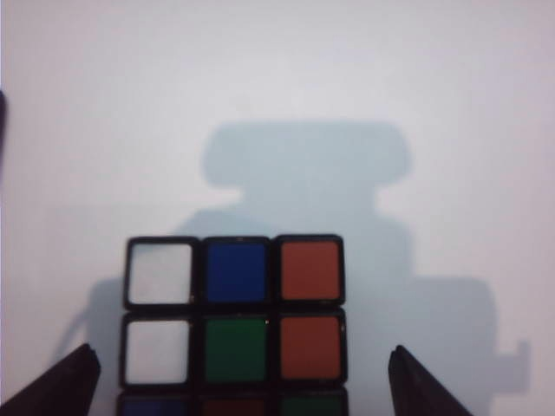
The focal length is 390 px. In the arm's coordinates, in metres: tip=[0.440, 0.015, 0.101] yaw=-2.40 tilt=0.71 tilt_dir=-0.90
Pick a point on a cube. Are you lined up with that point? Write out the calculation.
Cube: pixel (235, 321)
Where the gripper would land, going straight down: (246, 356)
Gap right in the image ≈ -0.003 m
Gap up in the image ≈ 0.008 m
Image right, in the arm's axes = (cos(yaw), sin(yaw)) = (cos(-2.40), sin(-2.40)) = (-0.737, -0.675)
Image up, in the arm's axes = (-sin(yaw), cos(yaw)) = (0.675, -0.737)
Move = gap right * image right + gap up * image up = -0.003 * (-0.737, -0.675) + 0.008 * (0.675, -0.737) = (0.008, -0.004) m
Goal = tip + move = (0.440, 0.015) + (0.008, -0.004) = (0.448, 0.011) m
Distance to move = sqrt(0.008^2 + (-0.004)^2) = 0.009 m
Lined up (within 0.02 m)? 0.009 < 0.02, so yes
